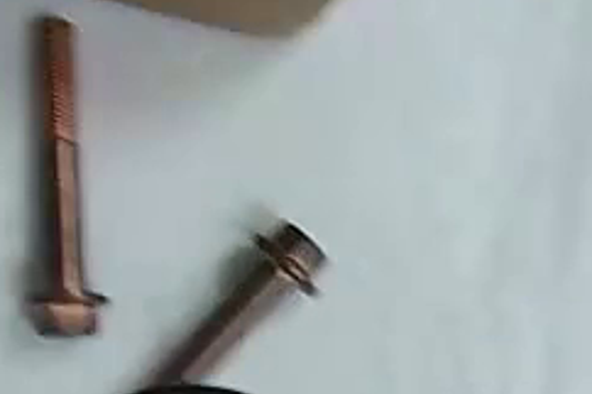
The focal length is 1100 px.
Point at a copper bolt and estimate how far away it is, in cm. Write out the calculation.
Pixel: (67, 309)
Endpoints: (66, 336), (75, 65)
Apparent span = sqrt((75 - 66)**2 + (336 - 65)**2) = 271 px
Actual span ~ 6.4 cm
Distance = focal length * actual span / apparent span = 1100 * 6.4 / 271 = 26.0 cm
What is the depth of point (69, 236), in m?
0.25
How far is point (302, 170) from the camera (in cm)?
26.9
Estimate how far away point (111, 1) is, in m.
0.27
